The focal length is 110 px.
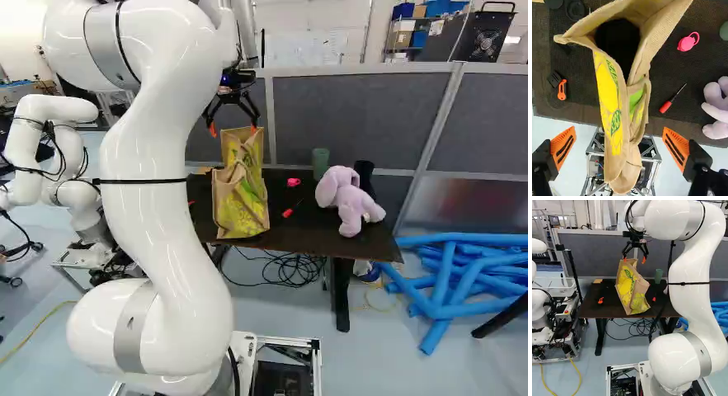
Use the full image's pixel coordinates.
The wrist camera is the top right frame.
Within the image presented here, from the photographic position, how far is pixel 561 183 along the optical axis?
61.87 inches

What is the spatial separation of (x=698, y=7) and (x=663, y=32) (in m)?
0.412

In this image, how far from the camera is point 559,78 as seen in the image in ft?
1.568

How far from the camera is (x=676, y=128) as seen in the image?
23.68 inches

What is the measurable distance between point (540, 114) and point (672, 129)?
28.86 inches

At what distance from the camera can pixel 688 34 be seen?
469 mm

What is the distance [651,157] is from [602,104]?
61.1 cm

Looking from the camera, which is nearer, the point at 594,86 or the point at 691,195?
the point at 691,195

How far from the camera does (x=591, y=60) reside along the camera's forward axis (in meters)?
0.478

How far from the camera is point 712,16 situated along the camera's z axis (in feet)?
1.490

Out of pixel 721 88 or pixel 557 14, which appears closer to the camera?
pixel 557 14

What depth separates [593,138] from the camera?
847mm

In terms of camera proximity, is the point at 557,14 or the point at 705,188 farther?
the point at 557,14

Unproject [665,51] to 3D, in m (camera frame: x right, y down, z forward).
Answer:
(0.148, -0.196, 0.484)

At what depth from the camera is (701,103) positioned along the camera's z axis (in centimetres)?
56.2

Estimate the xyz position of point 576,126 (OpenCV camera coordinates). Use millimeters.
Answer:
(-696, 379, 1323)

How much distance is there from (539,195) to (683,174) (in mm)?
142
